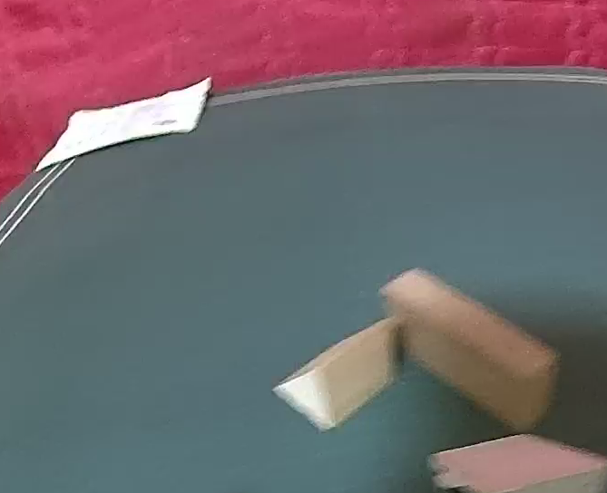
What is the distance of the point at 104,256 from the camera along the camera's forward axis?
293 millimetres

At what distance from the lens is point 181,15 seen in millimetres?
518

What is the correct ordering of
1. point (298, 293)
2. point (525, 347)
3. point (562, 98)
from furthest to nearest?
point (562, 98) > point (298, 293) > point (525, 347)

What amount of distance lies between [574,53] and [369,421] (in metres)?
0.488

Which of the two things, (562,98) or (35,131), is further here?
(35,131)

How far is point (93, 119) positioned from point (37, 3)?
0.164m

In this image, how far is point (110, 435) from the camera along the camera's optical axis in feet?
0.600

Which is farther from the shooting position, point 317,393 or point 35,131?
point 35,131

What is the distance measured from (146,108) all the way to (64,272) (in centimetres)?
25.5

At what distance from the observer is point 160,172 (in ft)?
1.236

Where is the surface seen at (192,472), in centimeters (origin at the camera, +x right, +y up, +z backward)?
(-3.6, -6.9, -16.3)

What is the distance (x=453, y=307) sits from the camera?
0.542 feet

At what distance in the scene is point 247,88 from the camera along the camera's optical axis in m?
0.516

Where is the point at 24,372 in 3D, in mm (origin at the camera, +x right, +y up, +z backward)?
(-126, -49, -224)

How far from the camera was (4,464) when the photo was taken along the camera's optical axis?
18.0 cm

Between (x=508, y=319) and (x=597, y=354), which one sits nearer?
(x=597, y=354)

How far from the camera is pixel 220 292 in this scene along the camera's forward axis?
9.58 inches

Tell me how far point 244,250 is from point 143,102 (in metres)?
0.313

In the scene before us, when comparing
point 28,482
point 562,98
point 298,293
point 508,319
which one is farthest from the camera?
point 562,98

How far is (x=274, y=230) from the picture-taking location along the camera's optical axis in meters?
0.280

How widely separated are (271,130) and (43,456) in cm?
28.1

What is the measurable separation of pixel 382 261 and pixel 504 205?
0.252ft

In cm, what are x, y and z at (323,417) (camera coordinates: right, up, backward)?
(0.6, -5.2, -16.4)
